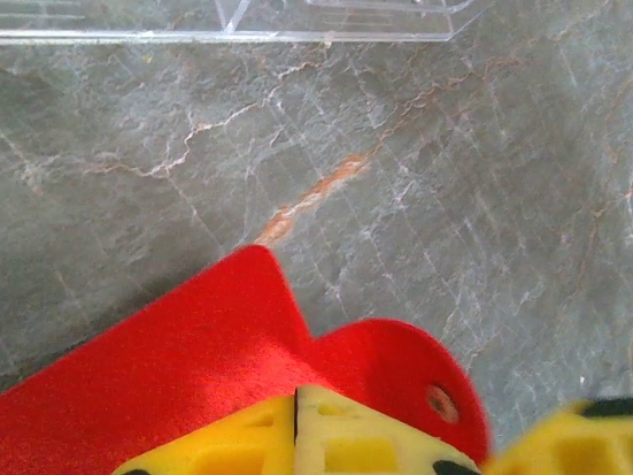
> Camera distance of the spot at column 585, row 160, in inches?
9.2
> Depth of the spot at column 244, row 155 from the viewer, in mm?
116
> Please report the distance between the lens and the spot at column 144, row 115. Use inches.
4.0
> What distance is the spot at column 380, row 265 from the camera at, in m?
0.140
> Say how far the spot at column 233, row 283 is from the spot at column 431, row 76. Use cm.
11.1
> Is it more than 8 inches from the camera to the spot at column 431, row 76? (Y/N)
N
